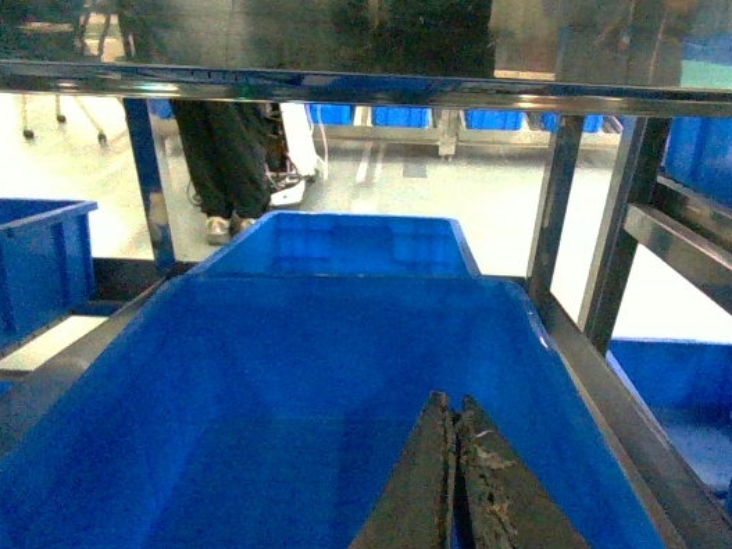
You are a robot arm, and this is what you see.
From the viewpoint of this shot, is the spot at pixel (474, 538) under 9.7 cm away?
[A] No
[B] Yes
[B] Yes
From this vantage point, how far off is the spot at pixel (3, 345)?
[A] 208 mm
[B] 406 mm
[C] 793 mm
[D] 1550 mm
[C] 793 mm
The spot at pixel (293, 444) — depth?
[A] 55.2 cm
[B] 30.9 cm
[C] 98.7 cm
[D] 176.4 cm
[A] 55.2 cm
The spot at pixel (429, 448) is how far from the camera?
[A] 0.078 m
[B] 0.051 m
[A] 0.078 m
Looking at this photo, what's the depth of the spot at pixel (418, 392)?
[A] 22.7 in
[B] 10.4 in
[A] 22.7 in
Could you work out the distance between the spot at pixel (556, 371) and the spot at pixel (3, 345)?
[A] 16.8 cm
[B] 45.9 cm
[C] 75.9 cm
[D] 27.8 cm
[C] 75.9 cm
